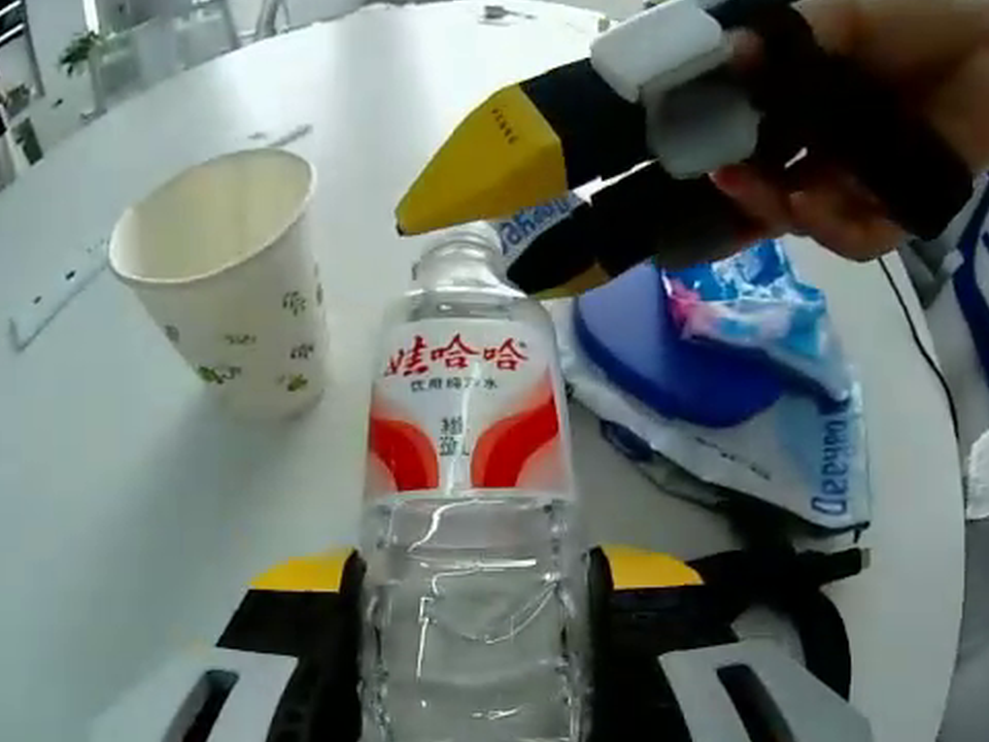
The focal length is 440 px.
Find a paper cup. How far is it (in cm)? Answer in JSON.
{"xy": [211, 252], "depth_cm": 13.6}
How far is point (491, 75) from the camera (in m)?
0.428
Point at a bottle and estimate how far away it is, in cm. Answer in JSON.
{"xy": [472, 545], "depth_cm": 8.6}
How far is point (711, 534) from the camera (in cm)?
13.1
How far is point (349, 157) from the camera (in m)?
0.281
